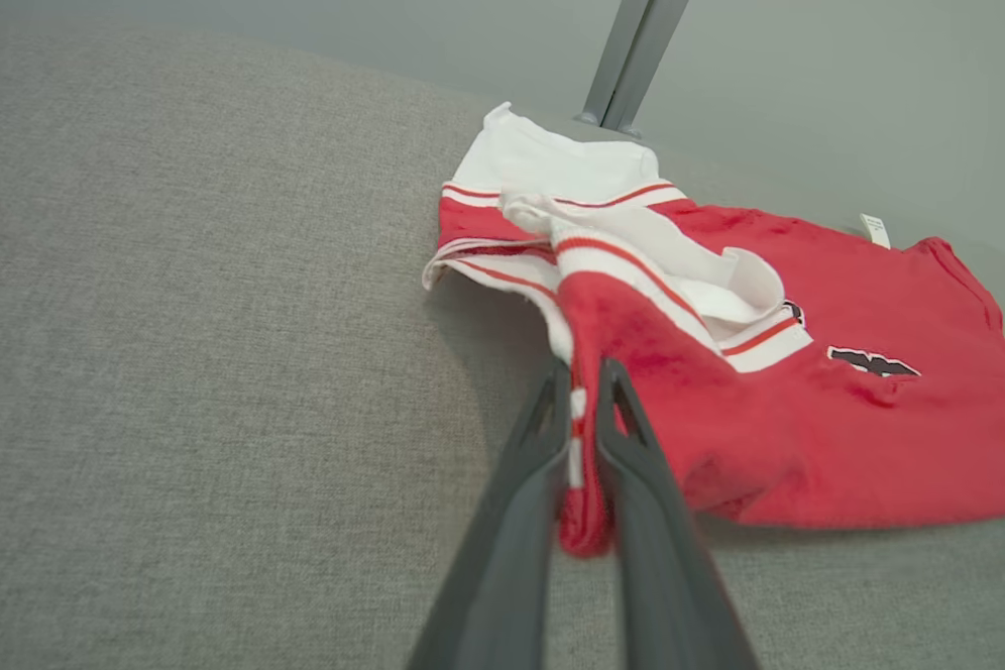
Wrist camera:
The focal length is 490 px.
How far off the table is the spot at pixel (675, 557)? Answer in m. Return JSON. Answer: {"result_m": 0.128}
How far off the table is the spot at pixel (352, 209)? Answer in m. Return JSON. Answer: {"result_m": 0.000}
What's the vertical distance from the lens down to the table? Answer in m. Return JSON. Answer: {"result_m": 0.186}
